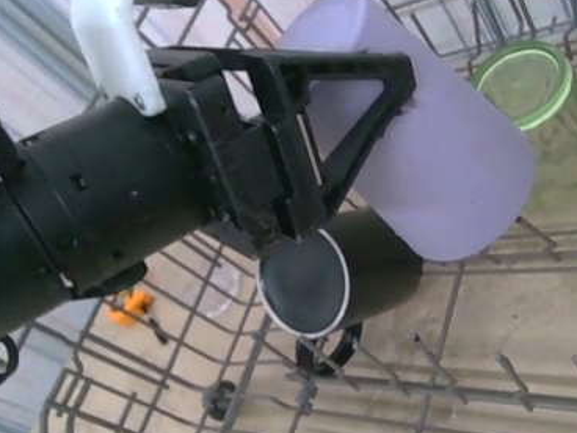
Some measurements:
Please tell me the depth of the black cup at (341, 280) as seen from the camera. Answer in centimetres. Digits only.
38.7
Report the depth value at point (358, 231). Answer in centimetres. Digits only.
41.2
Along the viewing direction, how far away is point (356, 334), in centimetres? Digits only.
47.3
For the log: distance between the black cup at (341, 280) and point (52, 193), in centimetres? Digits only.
21.4
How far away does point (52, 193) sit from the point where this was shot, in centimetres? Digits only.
20.9
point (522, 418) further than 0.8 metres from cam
no
